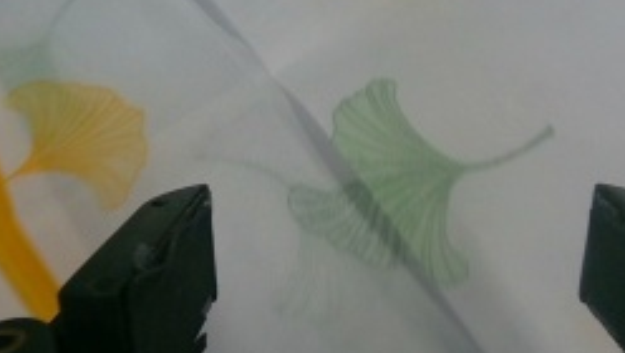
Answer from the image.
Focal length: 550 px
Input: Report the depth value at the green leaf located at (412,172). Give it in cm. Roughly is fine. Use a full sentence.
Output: The green leaf located at (412,172) appears at a camera distance of 15 centimeters.
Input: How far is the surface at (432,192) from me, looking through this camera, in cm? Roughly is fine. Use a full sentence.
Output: Along the camera's viewing axis, the surface at (432,192) is 15 centimeters out.
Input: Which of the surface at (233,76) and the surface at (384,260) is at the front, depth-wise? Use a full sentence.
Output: Of the surface at (233,76) and the surface at (384,260), the camera is closer to the surface at (384,260).
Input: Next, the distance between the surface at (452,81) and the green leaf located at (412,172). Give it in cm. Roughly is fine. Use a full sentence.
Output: The segment joining the surface at (452,81) and the green leaf located at (412,172) has a length of 3 centimeters.
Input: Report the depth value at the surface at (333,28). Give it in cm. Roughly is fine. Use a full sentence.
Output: The surface at (333,28) appears at a camera distance of 17 centimeters.
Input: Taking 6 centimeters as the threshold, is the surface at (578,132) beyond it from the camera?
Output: Yes.
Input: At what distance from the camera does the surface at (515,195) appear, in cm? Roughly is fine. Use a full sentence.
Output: The distance between the lens and the surface at (515,195) is 14 centimeters.
